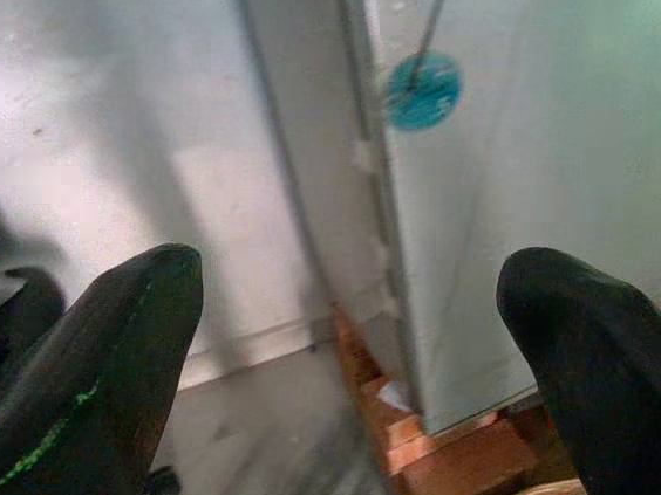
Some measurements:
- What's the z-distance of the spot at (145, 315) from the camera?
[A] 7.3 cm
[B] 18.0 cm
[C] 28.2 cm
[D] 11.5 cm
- A
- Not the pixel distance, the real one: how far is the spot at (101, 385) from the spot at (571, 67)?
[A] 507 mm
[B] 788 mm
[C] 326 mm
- A
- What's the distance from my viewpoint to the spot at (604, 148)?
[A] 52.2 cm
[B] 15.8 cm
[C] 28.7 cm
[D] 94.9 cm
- A
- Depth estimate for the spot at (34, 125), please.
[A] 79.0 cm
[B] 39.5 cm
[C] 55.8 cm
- A
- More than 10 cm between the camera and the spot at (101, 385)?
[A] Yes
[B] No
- B
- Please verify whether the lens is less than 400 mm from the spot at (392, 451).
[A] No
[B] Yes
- A
